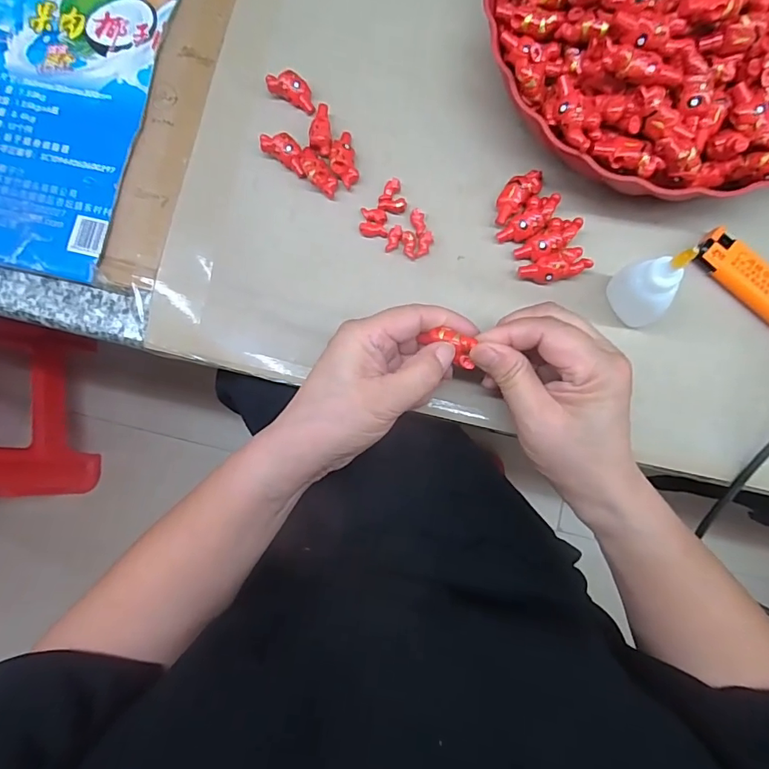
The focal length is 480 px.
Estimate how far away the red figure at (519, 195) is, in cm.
30.8
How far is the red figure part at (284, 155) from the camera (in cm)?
32.3
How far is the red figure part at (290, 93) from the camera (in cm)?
33.0
